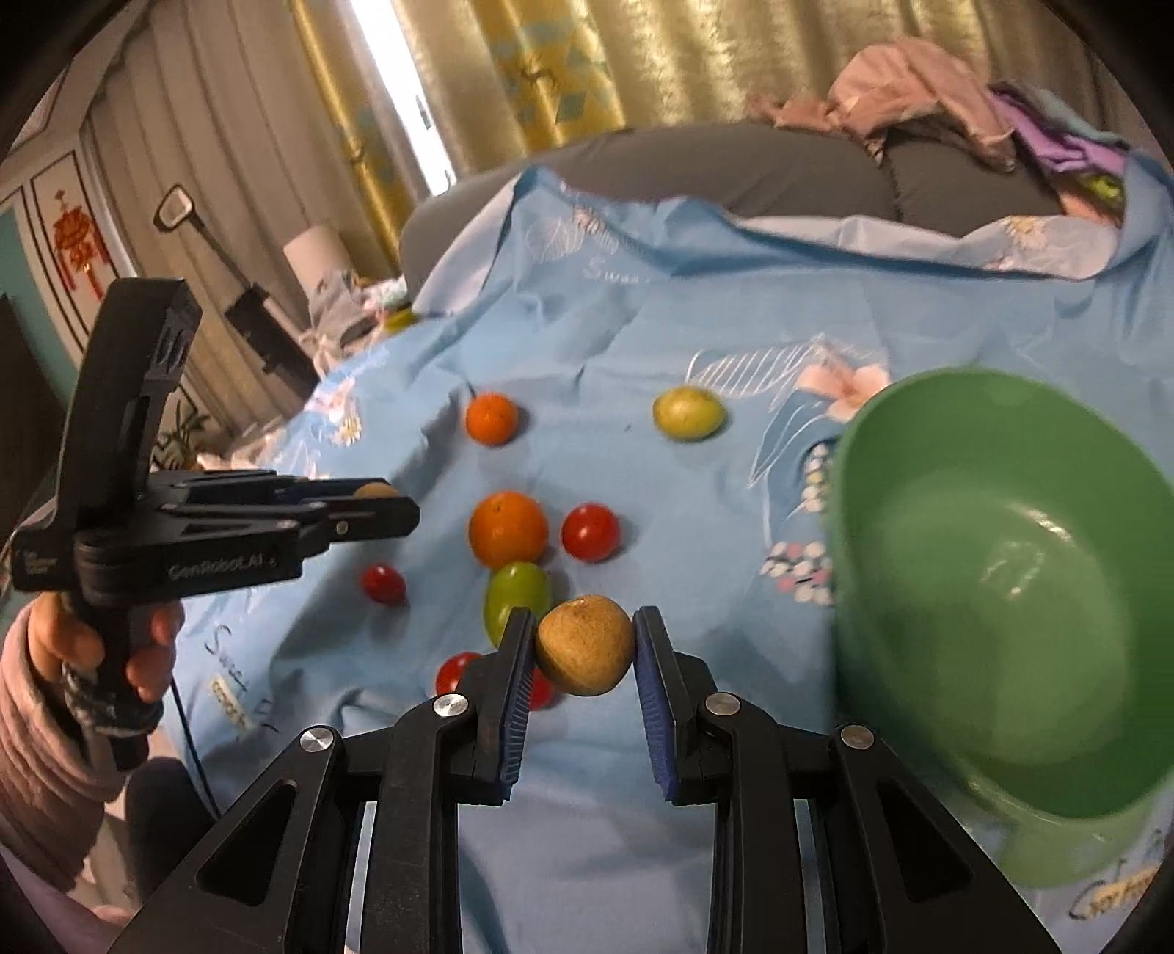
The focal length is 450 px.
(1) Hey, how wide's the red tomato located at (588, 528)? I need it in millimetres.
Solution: 32
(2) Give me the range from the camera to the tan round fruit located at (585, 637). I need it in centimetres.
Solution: 11.0
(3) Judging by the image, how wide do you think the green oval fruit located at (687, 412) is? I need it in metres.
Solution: 0.048
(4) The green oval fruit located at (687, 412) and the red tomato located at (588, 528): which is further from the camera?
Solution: green oval fruit
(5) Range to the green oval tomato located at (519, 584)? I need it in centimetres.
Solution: 21.5
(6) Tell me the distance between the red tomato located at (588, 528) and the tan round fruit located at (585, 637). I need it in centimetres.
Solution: 12.7
